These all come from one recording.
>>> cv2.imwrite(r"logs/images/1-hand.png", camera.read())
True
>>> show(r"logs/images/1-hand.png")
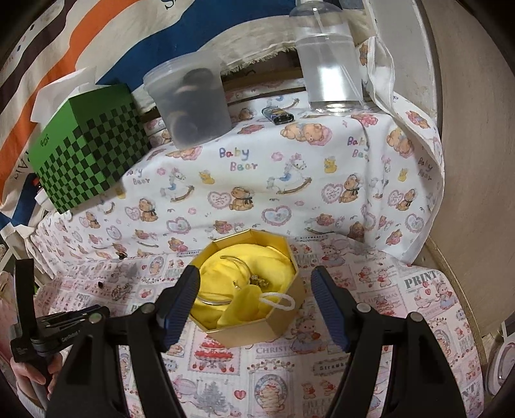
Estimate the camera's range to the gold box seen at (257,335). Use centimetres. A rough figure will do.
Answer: 14 centimetres.
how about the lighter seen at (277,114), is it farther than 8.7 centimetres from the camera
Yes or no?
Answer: Yes.
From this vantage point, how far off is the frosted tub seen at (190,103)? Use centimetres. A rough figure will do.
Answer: 17 centimetres.
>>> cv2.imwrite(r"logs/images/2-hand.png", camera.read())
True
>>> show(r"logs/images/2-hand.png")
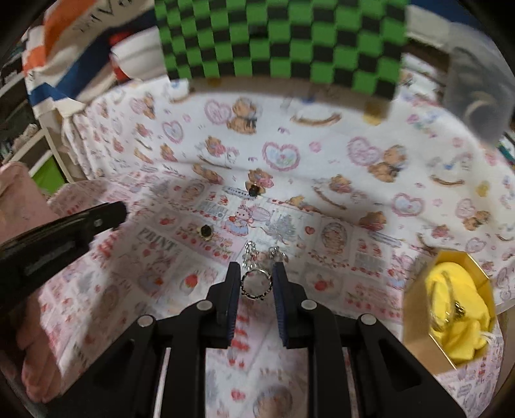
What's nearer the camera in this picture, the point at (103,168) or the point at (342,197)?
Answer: The point at (342,197).
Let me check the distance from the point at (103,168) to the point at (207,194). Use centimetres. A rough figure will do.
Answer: 34 centimetres.
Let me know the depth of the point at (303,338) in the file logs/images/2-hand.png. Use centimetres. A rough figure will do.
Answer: 6 centimetres.
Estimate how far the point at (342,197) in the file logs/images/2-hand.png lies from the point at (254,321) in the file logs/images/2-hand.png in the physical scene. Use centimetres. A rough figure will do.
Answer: 14 centimetres.
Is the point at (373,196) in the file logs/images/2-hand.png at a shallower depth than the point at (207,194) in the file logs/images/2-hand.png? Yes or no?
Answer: Yes.
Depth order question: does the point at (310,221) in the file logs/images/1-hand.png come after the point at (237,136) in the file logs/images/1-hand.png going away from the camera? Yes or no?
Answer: Yes.
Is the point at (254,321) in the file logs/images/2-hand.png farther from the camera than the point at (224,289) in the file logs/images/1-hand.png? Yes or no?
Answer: No.
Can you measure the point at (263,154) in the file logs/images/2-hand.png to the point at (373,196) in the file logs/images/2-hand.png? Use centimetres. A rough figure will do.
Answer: 11 centimetres.
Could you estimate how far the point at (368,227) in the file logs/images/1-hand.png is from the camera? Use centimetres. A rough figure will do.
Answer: 21 centimetres.
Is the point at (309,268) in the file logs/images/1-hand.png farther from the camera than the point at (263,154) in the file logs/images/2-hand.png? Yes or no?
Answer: Yes.
